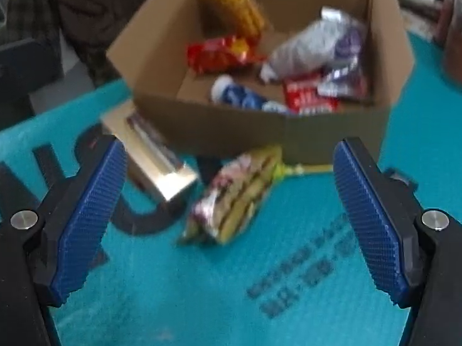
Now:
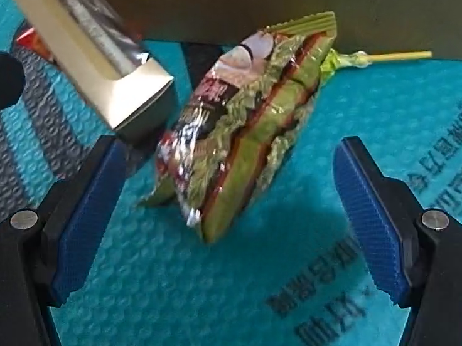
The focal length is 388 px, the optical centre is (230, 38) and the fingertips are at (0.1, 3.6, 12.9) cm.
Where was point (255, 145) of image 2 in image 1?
[241, 206]
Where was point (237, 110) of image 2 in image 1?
[234, 190]
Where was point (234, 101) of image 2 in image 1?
[232, 186]
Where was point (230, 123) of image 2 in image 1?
[230, 196]
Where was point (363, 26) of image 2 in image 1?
[300, 152]
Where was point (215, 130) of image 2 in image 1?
[224, 198]
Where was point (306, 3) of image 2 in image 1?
[268, 140]
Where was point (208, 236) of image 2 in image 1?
[214, 255]
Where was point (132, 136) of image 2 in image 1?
[170, 206]
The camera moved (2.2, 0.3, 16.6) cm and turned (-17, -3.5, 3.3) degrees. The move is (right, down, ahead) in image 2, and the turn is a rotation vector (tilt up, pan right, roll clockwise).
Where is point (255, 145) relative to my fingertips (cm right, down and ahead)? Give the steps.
In image 1: (241, 206)
Lens distortion: too large to triangulate
Estimated depth ≈ 13.2 cm
Right of the camera = (x − centre x) × depth ÷ focal length = (255 − 230) × 13.2 ÷ 388 = 0.9 cm
Down from the camera = (y − centre y) × depth ÷ focal length = (145 − 38) × 13.2 ÷ 388 = 3.6 cm
Offset = (right, down, depth) − fingertips = (0.9, 3.6, 13.2) − (0.1, 3.6, 12.9) = (0.8, 0.0, 0.3) cm
Between the fingers? yes
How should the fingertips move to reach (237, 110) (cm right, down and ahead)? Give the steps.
In image 1: (234, 190)
Lens distortion: too large to triangulate
Estimated depth ≈ 13.5 cm
Right of the camera = (x − centre x) × depth ÷ focal length = (237 − 230) × 13.5 ÷ 388 = 0.2 cm
Down from the camera = (y − centre y) × depth ÷ focal length = (110 − 38) × 13.5 ÷ 388 = 2.5 cm
Offset = (right, down, depth) − fingertips = (0.2, 2.5, 13.5) − (0.1, 3.6, 12.9) = (0.1, -1.1, 0.6) cm
Between the fingers? maybe
